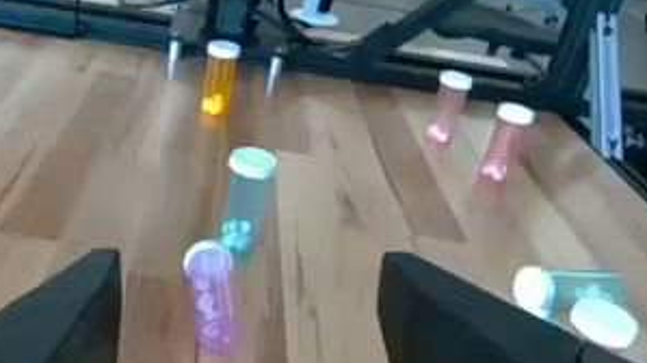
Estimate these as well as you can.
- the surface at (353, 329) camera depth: 15.3 inches.
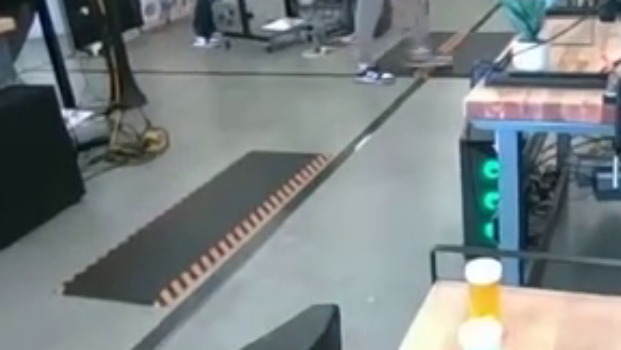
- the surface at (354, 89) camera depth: 200.7 inches.
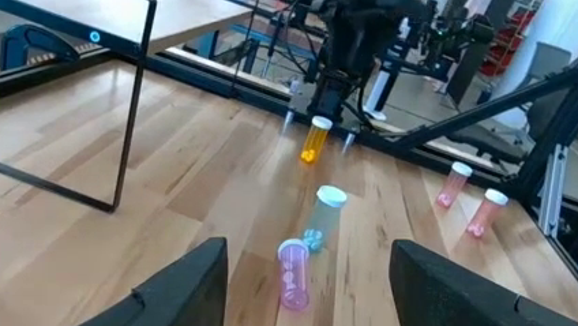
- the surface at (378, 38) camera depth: 26.0 inches.
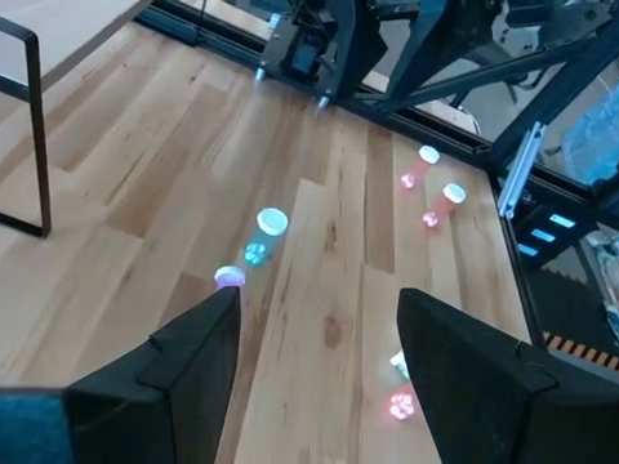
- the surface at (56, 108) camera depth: 17.3 inches.
